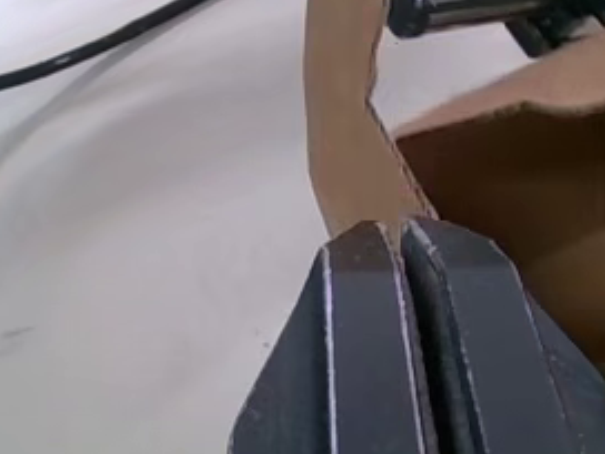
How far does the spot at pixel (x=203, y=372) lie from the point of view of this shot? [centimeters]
around 21.1 centimeters

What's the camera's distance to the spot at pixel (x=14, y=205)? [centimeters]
around 26.3 centimeters

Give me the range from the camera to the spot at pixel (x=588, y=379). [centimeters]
around 6.7 centimeters

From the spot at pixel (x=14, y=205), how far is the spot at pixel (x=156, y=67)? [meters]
around 0.063 meters

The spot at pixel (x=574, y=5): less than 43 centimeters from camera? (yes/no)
yes

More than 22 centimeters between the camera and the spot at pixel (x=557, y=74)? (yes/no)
no

